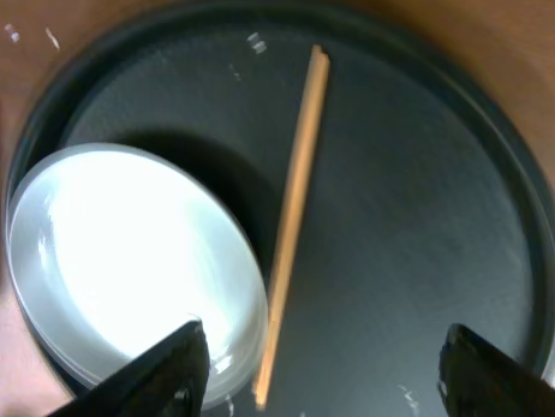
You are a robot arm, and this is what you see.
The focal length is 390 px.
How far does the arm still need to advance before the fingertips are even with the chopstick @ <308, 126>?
5.9 inches.
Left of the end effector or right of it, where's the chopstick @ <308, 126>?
Left.
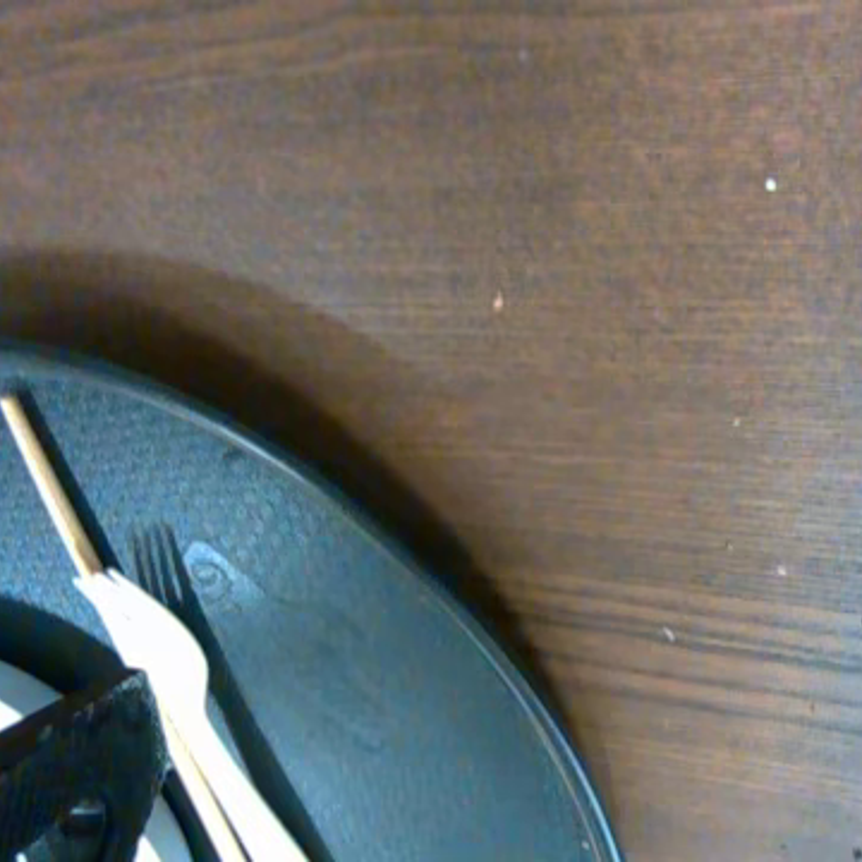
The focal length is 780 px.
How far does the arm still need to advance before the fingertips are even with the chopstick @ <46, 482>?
5.6 inches.
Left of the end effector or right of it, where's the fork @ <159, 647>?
Left.
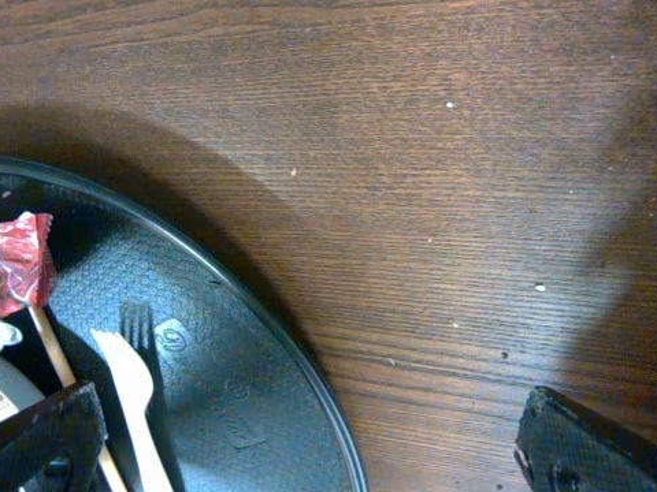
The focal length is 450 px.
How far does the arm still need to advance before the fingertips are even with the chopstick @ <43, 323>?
5.6 inches.
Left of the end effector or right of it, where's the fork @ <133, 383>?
Left.
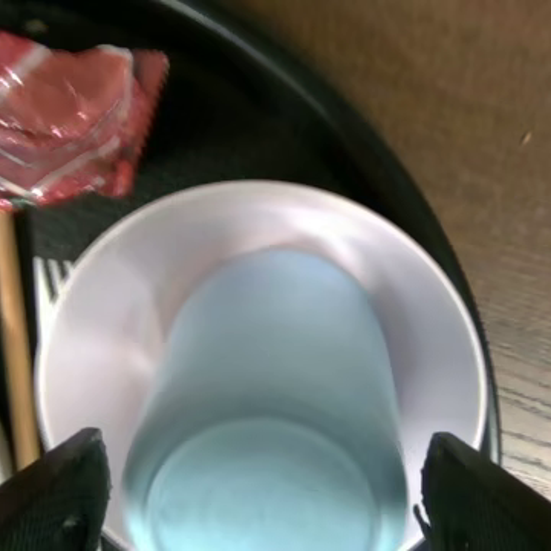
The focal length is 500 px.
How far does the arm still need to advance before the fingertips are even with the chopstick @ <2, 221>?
3.5 inches.
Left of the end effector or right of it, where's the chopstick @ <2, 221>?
Left.
